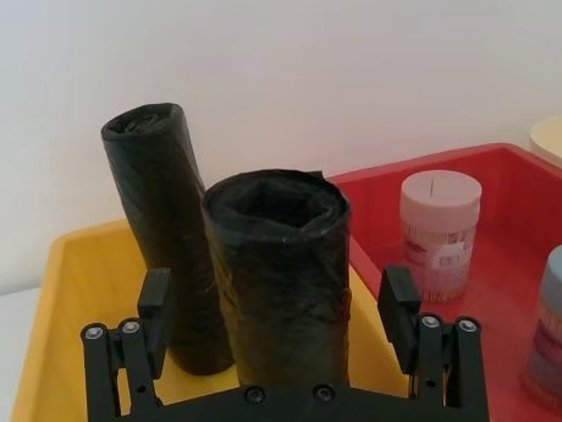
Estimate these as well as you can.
**Question:** Camera distance of the garbage bag at 276,253? A rough figure will do. Tell me briefly.
**Answer:** The garbage bag at 276,253 sits about 13 centimetres away.

